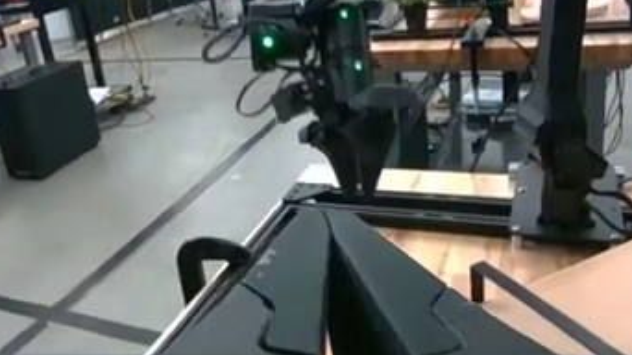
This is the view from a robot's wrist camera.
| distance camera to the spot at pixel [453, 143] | 267.6 cm. |
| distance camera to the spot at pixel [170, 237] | 272.1 cm. |
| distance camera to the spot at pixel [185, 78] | 512.8 cm. |
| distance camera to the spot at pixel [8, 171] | 356.0 cm. |
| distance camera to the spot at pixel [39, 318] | 223.4 cm. |
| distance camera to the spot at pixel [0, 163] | 375.0 cm. |
